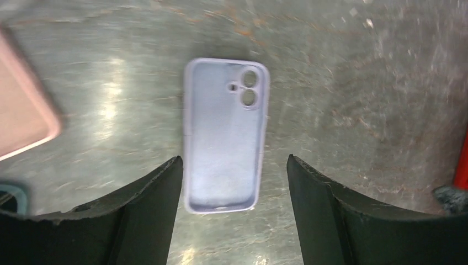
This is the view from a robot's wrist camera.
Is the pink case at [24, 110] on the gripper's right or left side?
left
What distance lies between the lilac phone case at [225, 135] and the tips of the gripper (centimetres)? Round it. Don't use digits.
nine centimetres
